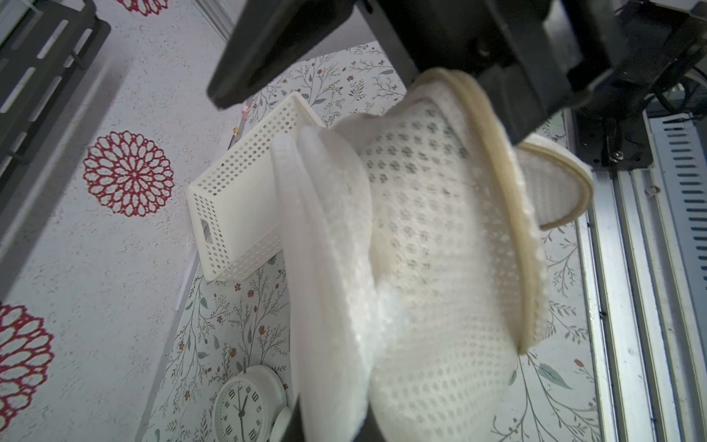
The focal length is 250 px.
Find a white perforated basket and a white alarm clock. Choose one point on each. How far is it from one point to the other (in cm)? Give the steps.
White perforated basket: at (232, 198), depth ~ 61.2 cm
White alarm clock: at (251, 401), depth ~ 38.9 cm
Offset across the image ~ 33.9 cm
Depth offset = 61.2 - 38.9 = 22.3 cm
Straight-line distance = sqrt(offset across the image**2 + depth offset**2) = sqrt(33.9**2 + 22.3**2) = 40.6 cm
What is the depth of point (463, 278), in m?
0.08
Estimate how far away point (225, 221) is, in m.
0.59
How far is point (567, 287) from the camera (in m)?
0.33
